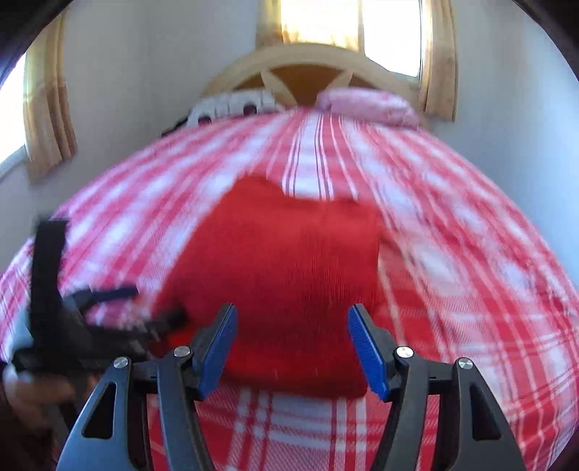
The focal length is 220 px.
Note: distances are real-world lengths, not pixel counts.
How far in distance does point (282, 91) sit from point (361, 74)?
0.594m

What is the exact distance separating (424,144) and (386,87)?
0.809m

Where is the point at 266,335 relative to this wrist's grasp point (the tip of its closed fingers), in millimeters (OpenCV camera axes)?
(-20, 28, 27)

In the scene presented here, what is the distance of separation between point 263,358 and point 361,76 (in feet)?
5.612

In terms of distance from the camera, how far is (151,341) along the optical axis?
0.420 feet

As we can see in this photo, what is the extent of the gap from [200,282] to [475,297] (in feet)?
0.972

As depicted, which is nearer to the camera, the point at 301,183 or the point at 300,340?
the point at 300,340

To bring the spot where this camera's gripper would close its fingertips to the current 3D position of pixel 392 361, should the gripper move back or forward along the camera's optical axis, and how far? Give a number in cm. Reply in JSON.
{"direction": "back", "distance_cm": 6.2}

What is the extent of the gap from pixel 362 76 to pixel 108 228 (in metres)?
1.667

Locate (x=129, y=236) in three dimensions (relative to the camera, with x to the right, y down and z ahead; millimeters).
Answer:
(-264, -20, 291)

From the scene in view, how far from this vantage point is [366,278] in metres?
0.179

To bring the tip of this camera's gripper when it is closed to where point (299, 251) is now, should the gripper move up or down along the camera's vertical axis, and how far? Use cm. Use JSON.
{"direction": "up", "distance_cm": 3.4}

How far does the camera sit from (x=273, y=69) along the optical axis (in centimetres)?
121.9

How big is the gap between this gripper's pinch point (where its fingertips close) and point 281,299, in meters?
0.034

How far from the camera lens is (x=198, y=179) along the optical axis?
42.1 centimetres

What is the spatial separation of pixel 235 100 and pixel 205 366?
1.386 m

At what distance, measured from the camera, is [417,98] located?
3.732ft

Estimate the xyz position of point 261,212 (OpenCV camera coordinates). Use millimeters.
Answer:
(-34, -40, 241)

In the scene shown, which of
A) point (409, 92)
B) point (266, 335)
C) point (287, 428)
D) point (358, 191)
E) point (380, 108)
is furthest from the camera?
point (409, 92)

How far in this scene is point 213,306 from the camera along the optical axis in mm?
167

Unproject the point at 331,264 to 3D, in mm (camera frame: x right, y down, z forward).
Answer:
(32, 12, 178)

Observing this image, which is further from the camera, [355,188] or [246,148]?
[246,148]

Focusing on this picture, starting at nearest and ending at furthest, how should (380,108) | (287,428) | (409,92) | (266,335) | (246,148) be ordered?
(287,428) → (266,335) → (246,148) → (380,108) → (409,92)

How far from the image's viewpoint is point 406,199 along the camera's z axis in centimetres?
36.1

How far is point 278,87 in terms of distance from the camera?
1.312 meters

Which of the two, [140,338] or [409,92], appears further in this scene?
[409,92]

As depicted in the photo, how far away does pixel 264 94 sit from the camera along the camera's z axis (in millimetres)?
1103
